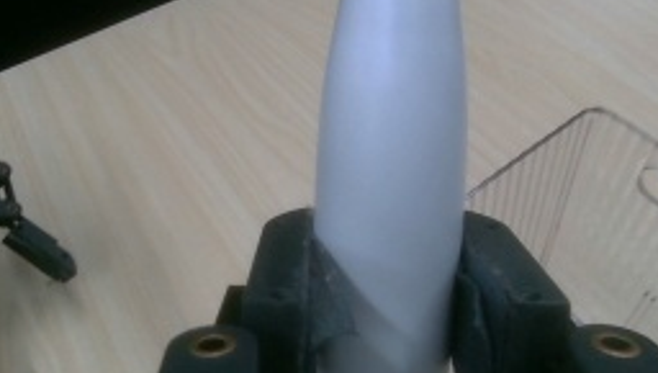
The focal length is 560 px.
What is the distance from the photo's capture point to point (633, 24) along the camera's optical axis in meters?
0.430

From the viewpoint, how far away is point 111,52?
47.5 centimetres

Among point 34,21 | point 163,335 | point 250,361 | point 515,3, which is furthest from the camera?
point 34,21

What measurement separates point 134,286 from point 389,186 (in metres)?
0.273

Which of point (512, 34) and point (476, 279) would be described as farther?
point (512, 34)

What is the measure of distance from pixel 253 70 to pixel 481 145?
186 millimetres

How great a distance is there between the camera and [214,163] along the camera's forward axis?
1.239 feet

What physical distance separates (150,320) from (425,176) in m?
0.260

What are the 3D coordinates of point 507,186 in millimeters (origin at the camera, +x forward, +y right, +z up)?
(212, 68, 0)

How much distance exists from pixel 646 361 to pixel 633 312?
203mm

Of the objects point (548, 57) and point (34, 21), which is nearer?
point (548, 57)

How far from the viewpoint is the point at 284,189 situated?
1.170ft

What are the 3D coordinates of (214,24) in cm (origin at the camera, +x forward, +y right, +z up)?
(48.6, -9.8, 13.8)

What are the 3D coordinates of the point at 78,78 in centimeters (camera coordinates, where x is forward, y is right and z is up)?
(45.7, -20.3, 8.7)

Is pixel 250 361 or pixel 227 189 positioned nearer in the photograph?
pixel 250 361

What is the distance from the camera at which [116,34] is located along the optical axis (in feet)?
1.613

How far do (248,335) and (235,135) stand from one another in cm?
33.4

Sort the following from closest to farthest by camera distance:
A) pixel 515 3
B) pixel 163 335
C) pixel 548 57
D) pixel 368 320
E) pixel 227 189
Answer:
1. pixel 368 320
2. pixel 163 335
3. pixel 227 189
4. pixel 548 57
5. pixel 515 3

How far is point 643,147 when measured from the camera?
0.201 metres

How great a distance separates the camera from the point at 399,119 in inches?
3.21

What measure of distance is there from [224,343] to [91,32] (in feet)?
2.042

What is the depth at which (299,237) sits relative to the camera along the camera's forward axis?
3.54 inches

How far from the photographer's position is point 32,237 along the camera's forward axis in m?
0.294
